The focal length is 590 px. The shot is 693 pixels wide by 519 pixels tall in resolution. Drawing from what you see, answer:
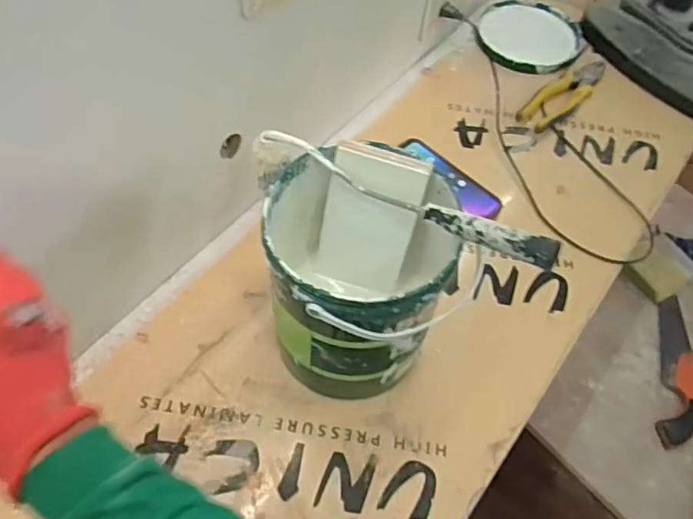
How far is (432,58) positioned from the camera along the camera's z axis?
964 millimetres

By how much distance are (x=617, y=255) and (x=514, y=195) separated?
15.2 cm

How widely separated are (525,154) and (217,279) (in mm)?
475

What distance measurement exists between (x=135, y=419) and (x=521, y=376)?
0.418m

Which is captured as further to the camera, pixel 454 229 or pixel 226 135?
pixel 226 135

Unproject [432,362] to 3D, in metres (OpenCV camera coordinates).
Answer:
(0.097, 0.117, 0.669)

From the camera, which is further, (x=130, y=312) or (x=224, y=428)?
(x=130, y=312)

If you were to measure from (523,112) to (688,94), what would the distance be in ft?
0.906

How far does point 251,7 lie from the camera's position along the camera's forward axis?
54.7cm

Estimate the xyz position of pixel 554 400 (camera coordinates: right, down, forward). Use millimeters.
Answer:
(323, 218, 911)

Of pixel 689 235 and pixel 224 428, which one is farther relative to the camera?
pixel 689 235

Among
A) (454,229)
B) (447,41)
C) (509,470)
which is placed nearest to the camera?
(454,229)

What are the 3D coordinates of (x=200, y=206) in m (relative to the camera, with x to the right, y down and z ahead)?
(-0.168, -0.061, 0.682)

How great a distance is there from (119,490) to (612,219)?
0.690 m

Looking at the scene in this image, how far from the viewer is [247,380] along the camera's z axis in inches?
25.27

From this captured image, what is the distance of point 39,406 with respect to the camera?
356mm

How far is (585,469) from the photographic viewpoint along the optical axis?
87.6 cm

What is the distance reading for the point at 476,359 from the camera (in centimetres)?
67.4

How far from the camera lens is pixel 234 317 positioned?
2.242 ft

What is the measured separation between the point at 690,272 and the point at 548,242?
75.0cm

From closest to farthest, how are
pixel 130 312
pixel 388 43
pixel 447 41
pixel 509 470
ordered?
pixel 130 312 < pixel 388 43 < pixel 447 41 < pixel 509 470

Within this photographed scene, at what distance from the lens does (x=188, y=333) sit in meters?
0.671

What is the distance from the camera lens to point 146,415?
613 mm
